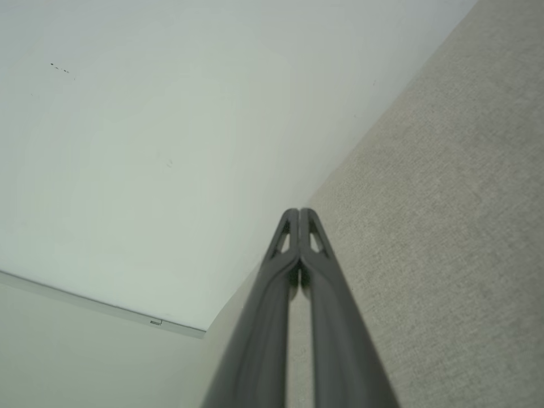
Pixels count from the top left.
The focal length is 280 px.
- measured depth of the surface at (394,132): 30.7 centimetres.
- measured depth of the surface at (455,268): 16.5 centimetres.
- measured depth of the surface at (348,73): 51.0 centimetres.
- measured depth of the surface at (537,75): 16.8 centimetres.
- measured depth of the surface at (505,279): 13.7 centimetres.
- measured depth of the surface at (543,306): 11.8 centimetres.
